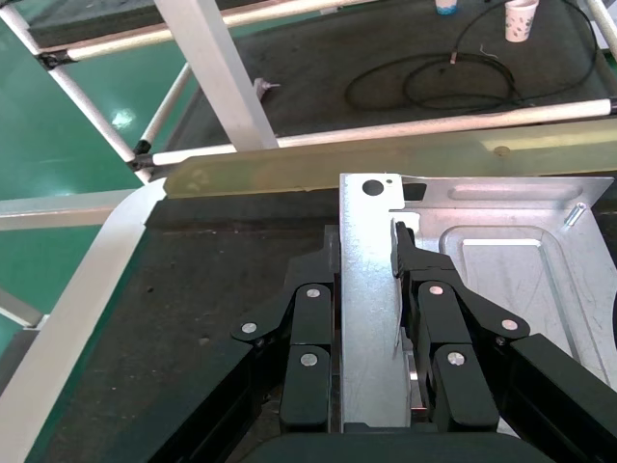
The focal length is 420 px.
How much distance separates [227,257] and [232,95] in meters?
0.15

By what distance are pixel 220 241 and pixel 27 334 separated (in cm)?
77.4

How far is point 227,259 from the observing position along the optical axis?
0.25 m

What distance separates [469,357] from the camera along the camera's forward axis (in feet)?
0.30

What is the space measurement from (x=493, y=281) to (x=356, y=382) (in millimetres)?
93

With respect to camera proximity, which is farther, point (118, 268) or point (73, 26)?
point (73, 26)

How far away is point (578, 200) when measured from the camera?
18.9 cm

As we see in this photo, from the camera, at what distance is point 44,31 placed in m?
0.79

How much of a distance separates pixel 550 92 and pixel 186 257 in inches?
34.15

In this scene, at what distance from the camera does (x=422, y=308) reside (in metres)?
0.11

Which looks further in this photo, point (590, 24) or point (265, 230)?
point (590, 24)

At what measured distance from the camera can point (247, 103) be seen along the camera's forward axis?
1.146ft

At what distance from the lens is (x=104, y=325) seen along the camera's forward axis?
0.808 ft

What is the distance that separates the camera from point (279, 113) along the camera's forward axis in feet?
3.47

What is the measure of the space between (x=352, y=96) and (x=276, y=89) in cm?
23.1

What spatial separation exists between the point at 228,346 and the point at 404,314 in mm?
58

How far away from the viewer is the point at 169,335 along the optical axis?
227mm

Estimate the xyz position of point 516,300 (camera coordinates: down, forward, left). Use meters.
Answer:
(0.030, 0.175, -0.091)

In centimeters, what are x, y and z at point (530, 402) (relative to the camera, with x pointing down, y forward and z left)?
(4.0, 9.3, -5.2)

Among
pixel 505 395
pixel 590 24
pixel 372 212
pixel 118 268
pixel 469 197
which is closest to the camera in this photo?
pixel 505 395

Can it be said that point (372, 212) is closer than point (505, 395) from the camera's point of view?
No

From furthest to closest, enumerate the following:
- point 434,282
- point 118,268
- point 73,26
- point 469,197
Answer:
point 73,26 > point 118,268 > point 469,197 > point 434,282

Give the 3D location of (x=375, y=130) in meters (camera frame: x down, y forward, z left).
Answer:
(-0.198, 0.821, -0.133)
